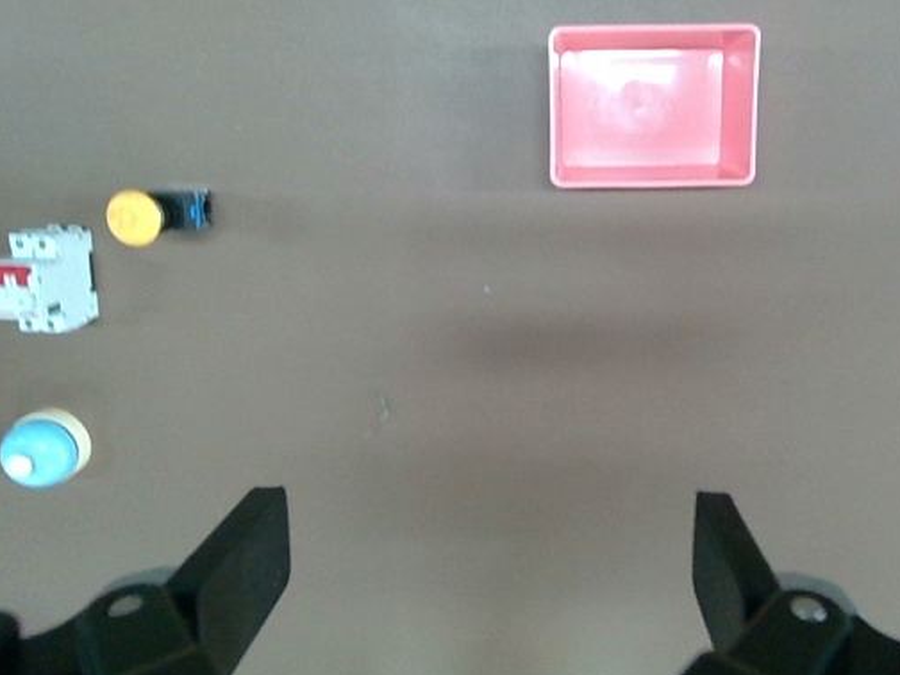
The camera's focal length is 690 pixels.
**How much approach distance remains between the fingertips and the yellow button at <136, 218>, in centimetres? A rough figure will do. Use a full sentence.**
The fingertips would draw level with the yellow button at <136, 218> after a forward move of 33 centimetres.

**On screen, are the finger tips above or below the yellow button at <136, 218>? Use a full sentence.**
In the camera image, the finger tips are below the yellow button at <136, 218>.

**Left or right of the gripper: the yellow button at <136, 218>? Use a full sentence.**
Compared with the jaws, the yellow button at <136, 218> is off to the left.

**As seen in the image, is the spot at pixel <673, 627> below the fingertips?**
Yes.

